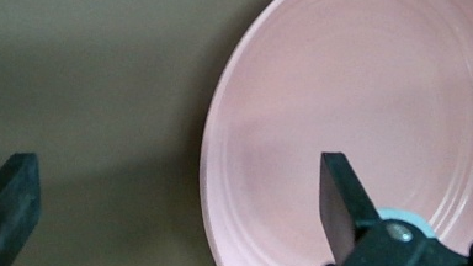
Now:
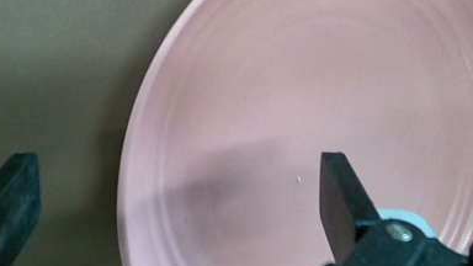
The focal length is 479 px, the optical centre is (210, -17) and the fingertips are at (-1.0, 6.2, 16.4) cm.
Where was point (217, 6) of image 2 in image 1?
[272, 22]
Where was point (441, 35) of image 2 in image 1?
[447, 41]
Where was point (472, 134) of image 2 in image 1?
[469, 123]
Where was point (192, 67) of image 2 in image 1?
[249, 71]
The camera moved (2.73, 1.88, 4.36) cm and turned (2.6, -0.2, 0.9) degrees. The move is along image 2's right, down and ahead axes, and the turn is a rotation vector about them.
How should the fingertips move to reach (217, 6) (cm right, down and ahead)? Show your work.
Same point in image 1: (272, 22)
Lens distortion: small
Without the rotation = (272, 22) rotated by (-2.6, 0.2, -0.9) degrees = (275, 43)
Disparity in x = 275 - 217 = 58 px
Pixels from centre = 275 - 210 = 65 px
Depth = (focal length × move right - pixels from centre × move ahead) / disparity = (479 × 2.73 - 65 × 4.36) / 58 = (1307.67 - 283.4) / 58 = 1024.27 / 58 = 17.7 cm
Right of the camera = (x - centre x) × depth / focal length = (217 - 210) × 17.7 / 479 = 0.3 cm
Down from the camera = (y - centre y) × depth / focal length = (6 - (-17)) × 17.7 / 479 = 0.8 cm
From the fingertips = (right, down, depth) - fingertips = (0.3, 0.8, 17.7) - (-1.0, 6.2, 16.4) = (1.3, -5.4, 1.3) cm
Between the fingers? no
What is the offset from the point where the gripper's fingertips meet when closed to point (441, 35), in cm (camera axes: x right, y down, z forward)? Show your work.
Same point in image 1: (447, 41)
Lens distortion: small
Without the rotation = (447, 41) rotated by (-2.6, 0.2, -0.9) degrees = (452, 60)
Disparity in y = 60 - 35 = 25 px
Pixels from centre = 60 - (-17) = 77 px
Depth = (focal length × move down - pixels from centre × move ahead) / disparity = (479 × 1.88 - 77 × 4.36) / 25 = (900.52 - 335.72) / 25 = 564.8 / 25 = 22.6 cm
Right of the camera = (x - centre x) × depth / focal length = (441 - 210) × 22.6 / 479 = 10.9 cm
Down from the camera = (y - centre y) × depth / focal length = (35 - (-17)) × 22.6 / 479 = 2.5 cm
From the fingertips = (right, down, depth) - fingertips = (10.9, 2.5, 22.6) - (-1.0, 6.2, 16.4) = (11.9, -3.7, 6.2) cm
Between the fingers? no
